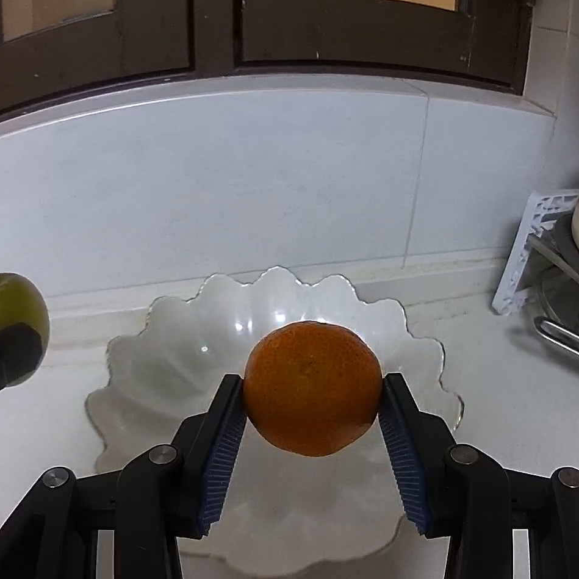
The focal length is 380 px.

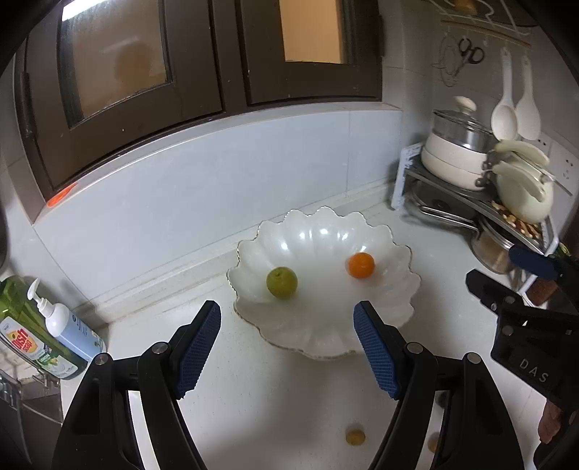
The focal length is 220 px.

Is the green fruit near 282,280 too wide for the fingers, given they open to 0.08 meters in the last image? No.
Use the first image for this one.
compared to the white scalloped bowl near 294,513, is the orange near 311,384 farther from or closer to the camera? closer
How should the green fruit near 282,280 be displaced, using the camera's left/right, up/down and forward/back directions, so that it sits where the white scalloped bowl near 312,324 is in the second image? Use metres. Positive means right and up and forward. [0.044, -0.065, -0.013]
